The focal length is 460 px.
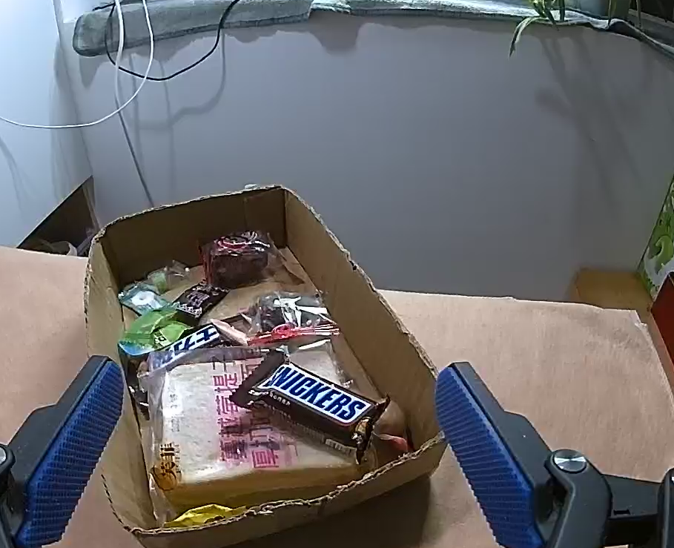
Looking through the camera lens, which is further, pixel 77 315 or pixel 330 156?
pixel 330 156

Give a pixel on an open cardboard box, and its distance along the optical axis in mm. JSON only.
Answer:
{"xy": [392, 338], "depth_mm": 266}

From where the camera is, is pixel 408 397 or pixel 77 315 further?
pixel 77 315

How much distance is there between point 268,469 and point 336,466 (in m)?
0.034

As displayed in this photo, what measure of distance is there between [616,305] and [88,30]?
1.043m

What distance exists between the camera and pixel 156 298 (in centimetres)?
34.0

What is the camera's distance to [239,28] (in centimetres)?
60.9

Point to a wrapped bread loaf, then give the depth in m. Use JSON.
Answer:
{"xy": [244, 442], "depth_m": 0.223}

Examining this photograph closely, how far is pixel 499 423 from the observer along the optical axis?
92 mm

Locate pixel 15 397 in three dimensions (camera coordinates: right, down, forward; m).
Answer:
(-0.233, 0.097, 0.268)

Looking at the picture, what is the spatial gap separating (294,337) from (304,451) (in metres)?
0.071

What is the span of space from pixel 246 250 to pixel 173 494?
0.204 meters

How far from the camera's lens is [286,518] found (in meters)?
0.186

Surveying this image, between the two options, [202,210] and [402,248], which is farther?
[402,248]

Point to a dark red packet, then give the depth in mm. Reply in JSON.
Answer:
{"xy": [236, 256], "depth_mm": 353}

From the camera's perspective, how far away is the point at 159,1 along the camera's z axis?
0.610 meters

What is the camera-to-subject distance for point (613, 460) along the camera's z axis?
245 millimetres

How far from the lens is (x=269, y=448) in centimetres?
22.1

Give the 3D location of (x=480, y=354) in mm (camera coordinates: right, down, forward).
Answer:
(107, 60, 323)

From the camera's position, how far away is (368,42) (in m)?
0.604
